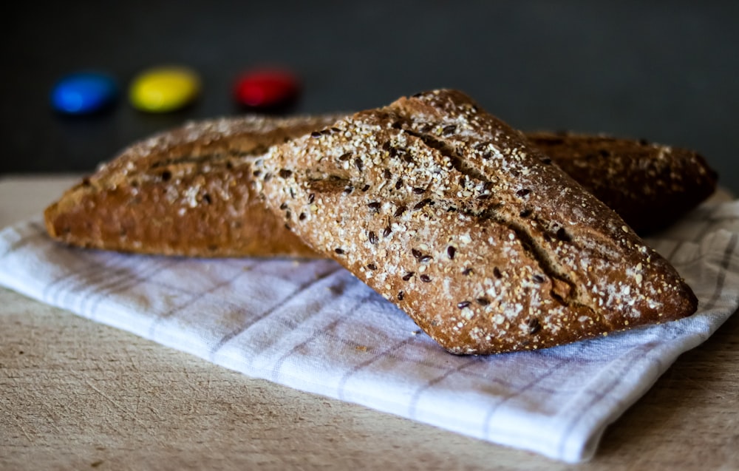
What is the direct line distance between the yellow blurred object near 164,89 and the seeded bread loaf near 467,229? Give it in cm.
Around 25.9 cm
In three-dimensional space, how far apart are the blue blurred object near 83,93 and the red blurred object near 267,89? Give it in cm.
Around 8.4 cm
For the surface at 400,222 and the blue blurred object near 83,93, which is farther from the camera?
The blue blurred object near 83,93
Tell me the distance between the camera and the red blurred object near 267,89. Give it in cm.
Around 56.1 cm
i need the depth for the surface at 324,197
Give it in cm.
Around 34.3 cm
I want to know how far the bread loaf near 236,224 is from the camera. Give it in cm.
Around 37.3 cm
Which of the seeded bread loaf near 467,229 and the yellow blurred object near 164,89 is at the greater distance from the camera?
The yellow blurred object
